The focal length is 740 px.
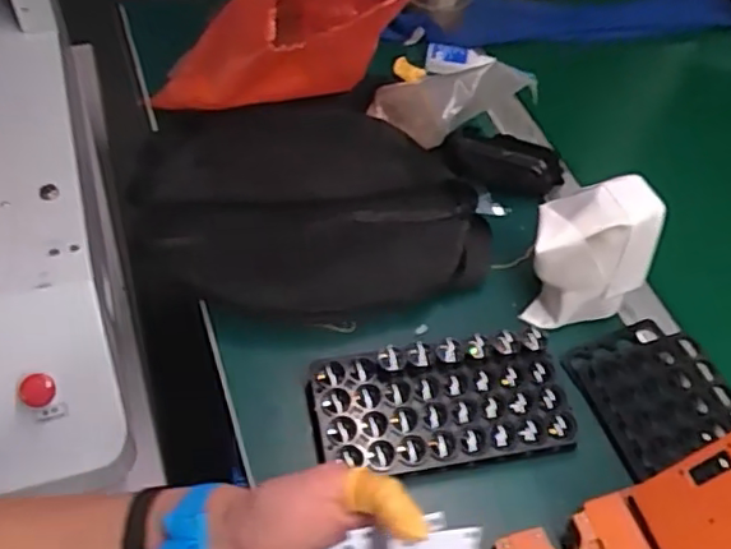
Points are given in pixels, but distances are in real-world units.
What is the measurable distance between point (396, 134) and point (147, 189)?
23.8cm

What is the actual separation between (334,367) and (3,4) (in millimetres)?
625

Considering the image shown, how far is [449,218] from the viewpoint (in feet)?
2.151

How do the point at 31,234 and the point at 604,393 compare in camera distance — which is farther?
the point at 31,234

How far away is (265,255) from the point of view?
656 millimetres

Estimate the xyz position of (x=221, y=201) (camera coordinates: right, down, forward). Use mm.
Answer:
(-127, -65, 656)

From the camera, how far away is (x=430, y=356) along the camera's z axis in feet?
1.912

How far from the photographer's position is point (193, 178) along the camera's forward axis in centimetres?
66.8

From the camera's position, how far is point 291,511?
37.4cm

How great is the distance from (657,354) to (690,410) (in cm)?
5.4

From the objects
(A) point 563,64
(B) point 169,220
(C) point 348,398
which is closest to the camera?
(C) point 348,398

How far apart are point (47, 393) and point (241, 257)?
7.94 inches

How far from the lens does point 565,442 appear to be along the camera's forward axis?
560 mm

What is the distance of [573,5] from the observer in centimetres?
94.7

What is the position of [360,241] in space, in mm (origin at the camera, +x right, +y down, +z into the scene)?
(-4, -29, 654)

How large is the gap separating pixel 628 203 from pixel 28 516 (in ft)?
1.543

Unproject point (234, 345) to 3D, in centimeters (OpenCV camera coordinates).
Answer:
(-10.8, 5.8, 61.0)

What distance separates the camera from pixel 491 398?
0.577 meters

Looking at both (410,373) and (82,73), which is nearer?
(410,373)

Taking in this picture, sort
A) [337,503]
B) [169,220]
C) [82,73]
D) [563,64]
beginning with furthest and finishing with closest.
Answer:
[82,73] → [563,64] → [169,220] → [337,503]

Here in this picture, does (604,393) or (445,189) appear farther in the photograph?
(445,189)

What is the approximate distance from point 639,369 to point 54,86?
684 mm

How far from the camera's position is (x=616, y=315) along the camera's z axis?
0.640 meters
